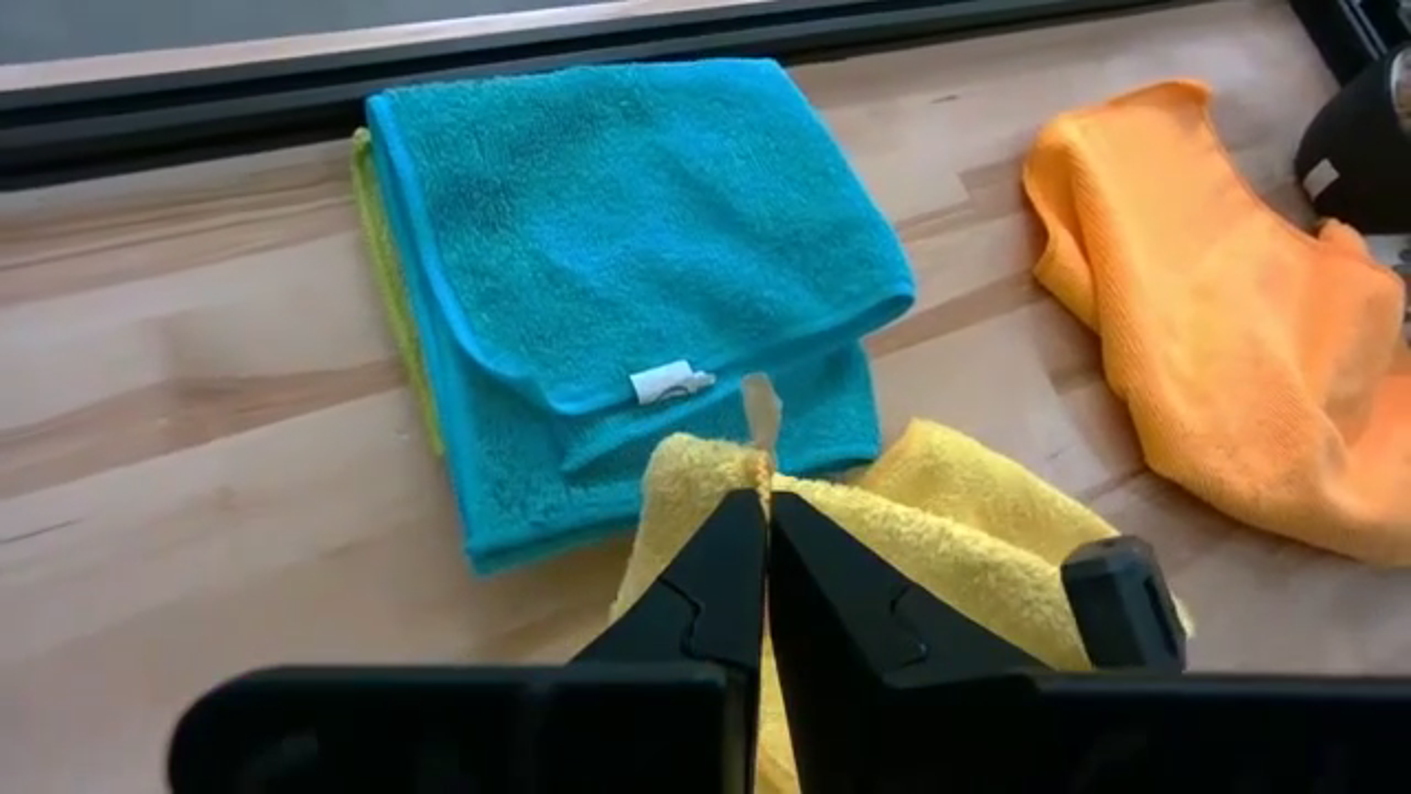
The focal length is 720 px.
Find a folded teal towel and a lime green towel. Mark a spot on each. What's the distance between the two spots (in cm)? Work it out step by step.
Folded teal towel: pixel (629, 263), depth ~ 23.4 cm
Lime green towel: pixel (389, 263), depth ~ 24.0 cm
Difference across the image ~ 8.2 cm
Depth difference = 24.0 - 23.4 = 0.6 cm
Distance = sqrt(difference across the image**2 + depth difference**2) = sqrt(8.2**2 + 0.6**2) = 8.2 cm
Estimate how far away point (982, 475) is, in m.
0.242
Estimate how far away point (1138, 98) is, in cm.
38.0
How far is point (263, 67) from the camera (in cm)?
24.5
